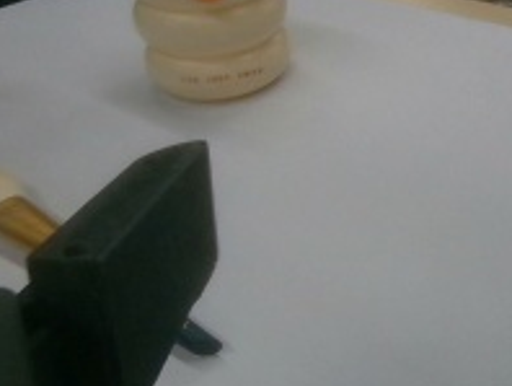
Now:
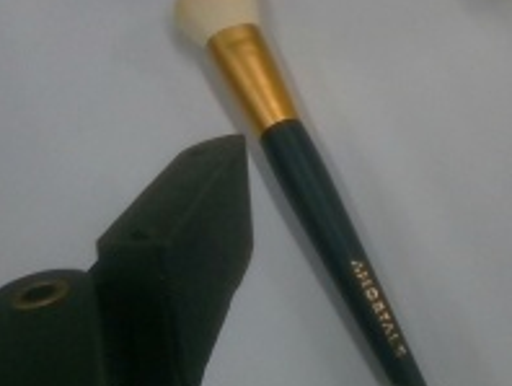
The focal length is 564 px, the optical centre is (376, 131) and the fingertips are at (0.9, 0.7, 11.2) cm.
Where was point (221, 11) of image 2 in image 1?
out of view
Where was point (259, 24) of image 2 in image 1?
[25, 195]
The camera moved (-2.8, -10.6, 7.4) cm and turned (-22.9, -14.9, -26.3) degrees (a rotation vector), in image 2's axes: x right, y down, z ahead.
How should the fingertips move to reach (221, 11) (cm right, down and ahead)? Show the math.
Match in image 1: out of view, so can't triangulate
Depth ≈ 21.1 cm
Right of the camera = (x − centre x) × depth / focal length = (221 − 376) × 21.1 / 564 = -5.8 cm
Down from the camera = (y − centre y) × depth / focal length = (11 − 131) × 21.1 / 564 = -4.5 cm
Offset = (right, down, depth) − fingertips = (-5.8, -4.5, 21.1) − (0.9, 0.7, 11.2) = (-6.7, -5.2, 9.9) cm
Would the fingertips close on that exact spot? no
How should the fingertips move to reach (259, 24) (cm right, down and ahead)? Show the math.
Match in image 1: (25, 195)
Lens distortion: small
With the camera's turn undone = (25, 195) rotated by (22.9, 14.9, 26.3) degrees = (239, -151)
Disparity in y = -151 − 24 = -175 px
Pixels from centre = -151 − 131 = -282 px
Depth = (focal length × move down − pixels from centre × move ahead) / disparity = (564 × (-10.6) − (-282) × 7.4) / (-175) = (-5978.4 − (-2086.8)) / (-175) = -3891.6 / (-175) = 22.2 cm
Right of the camera = (x − centre x) × depth / focal length = (259 − 376) × 22.2 / 564 = -4.6 cm
Down from the camera = (y − centre y) × depth / focal length = (24 − 131) × 22.2 / 564 = -4.2 cm
Offset = (right, down, depth) − fingertips = (-4.6, -4.2, 22.2) − (0.9, 0.7, 11.2) = (-5.5, -4.9, 11.0) cm
Would the fingertips close on that exact spot? no
